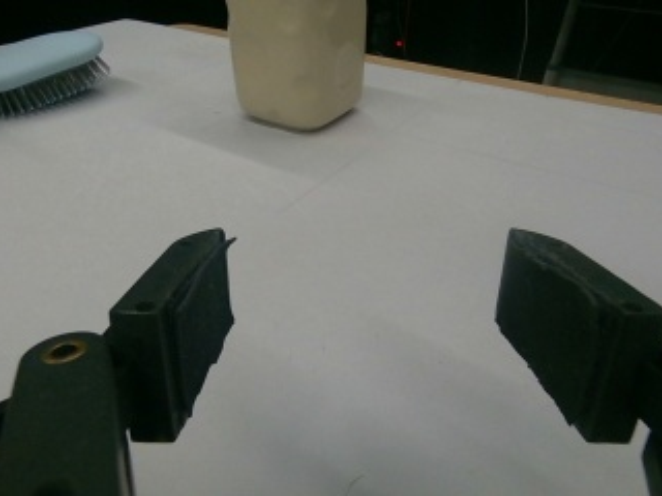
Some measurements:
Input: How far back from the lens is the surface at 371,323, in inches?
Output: 7.2 in
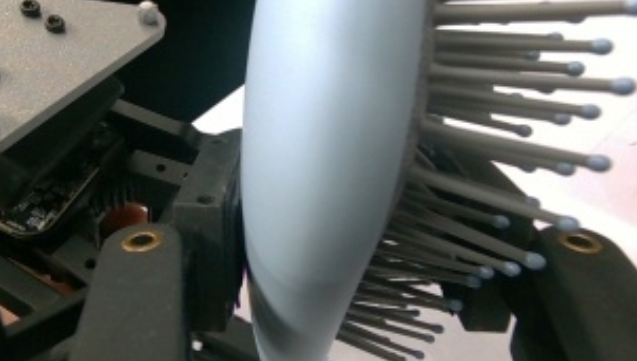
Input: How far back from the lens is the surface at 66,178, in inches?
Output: 5.9 in
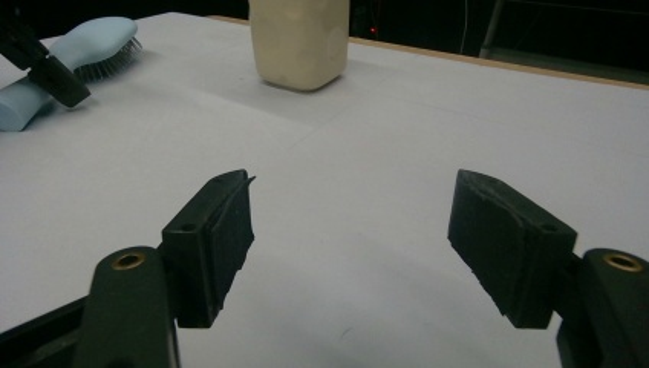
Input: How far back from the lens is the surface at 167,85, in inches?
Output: 14.1 in
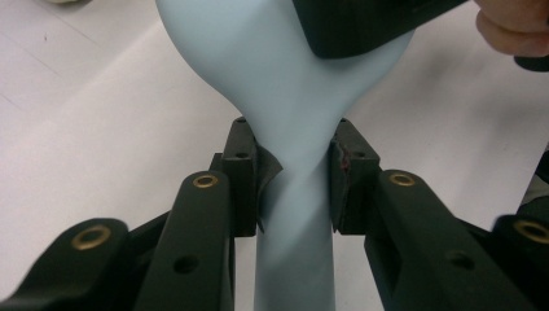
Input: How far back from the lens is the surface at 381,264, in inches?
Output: 2.9 in
